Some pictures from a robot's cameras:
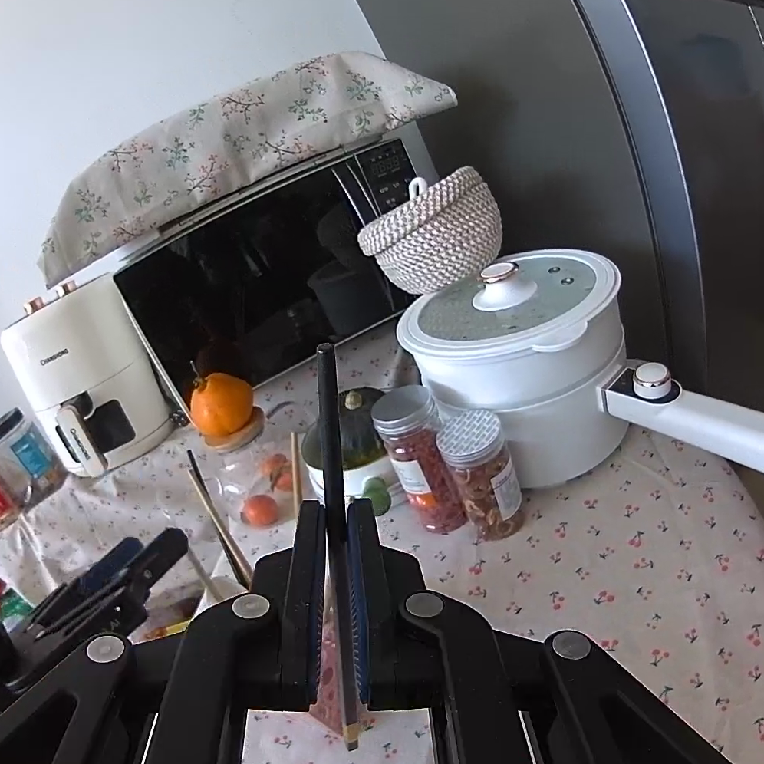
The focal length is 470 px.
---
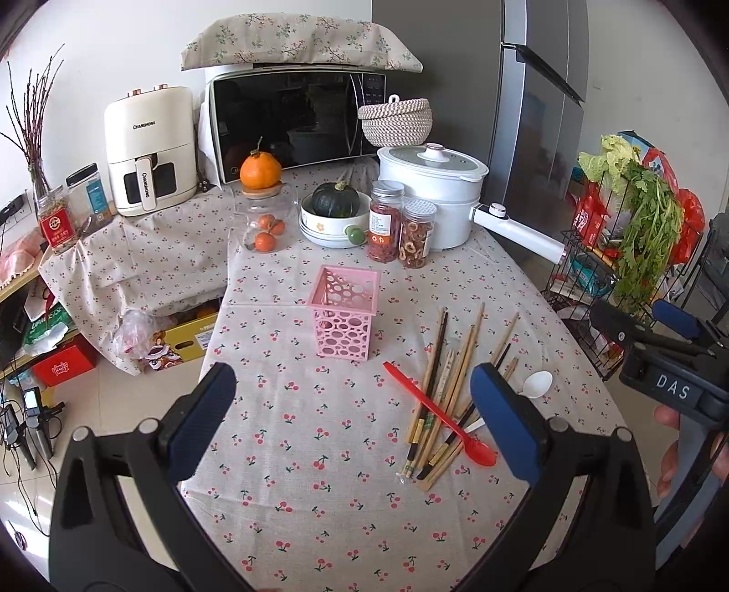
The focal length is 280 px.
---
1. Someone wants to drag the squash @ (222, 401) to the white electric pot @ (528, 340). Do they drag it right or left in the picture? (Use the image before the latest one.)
right
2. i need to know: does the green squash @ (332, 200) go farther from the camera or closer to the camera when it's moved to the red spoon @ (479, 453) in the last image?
closer
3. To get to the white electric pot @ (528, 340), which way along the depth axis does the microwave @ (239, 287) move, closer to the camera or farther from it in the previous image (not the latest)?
closer
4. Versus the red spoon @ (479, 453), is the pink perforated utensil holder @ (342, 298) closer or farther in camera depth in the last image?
farther
